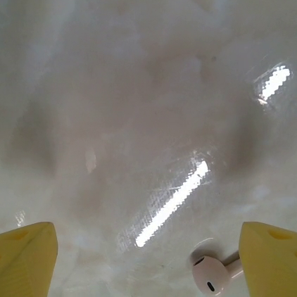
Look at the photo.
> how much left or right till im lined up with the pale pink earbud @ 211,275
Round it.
Just about 1 in right.
